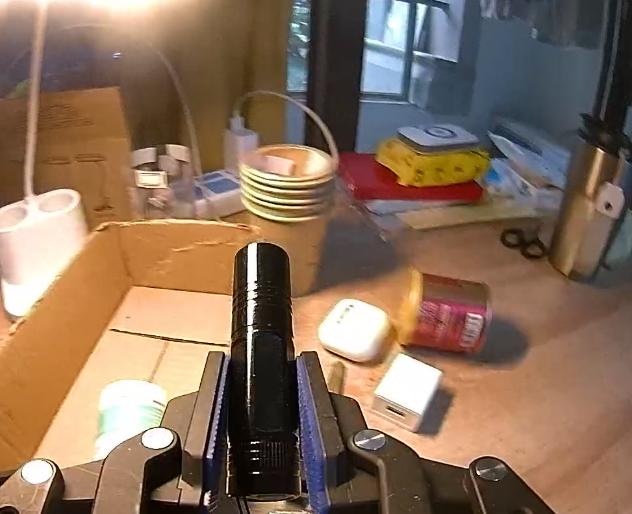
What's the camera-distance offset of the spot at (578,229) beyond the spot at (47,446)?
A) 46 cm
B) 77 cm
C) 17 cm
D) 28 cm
C
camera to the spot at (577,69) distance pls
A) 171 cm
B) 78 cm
A
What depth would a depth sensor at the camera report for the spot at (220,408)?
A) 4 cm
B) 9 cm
B
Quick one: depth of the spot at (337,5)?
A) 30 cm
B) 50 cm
B
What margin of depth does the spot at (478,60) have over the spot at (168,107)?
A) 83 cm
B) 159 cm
B
